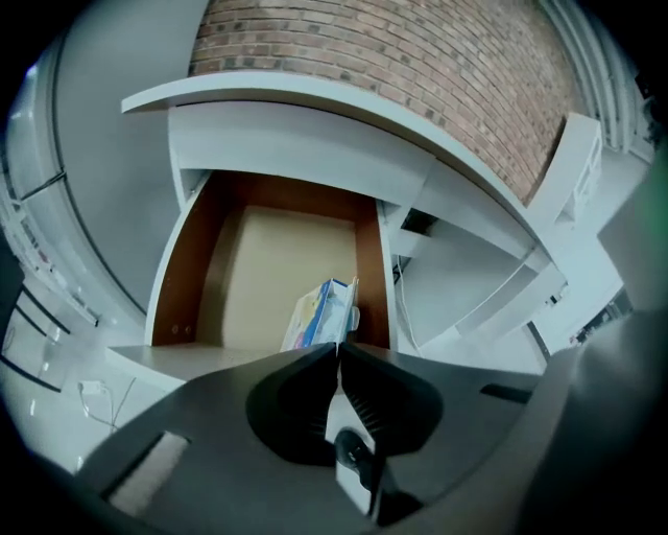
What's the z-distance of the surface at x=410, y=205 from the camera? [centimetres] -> 20.7 centimetres
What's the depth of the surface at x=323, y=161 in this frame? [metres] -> 0.158 metres
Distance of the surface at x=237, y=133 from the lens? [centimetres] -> 12.2 centimetres
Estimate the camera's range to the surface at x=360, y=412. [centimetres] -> 8.3 centimetres
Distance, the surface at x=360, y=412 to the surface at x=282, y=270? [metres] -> 0.242 metres
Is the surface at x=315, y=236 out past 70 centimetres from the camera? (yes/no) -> no
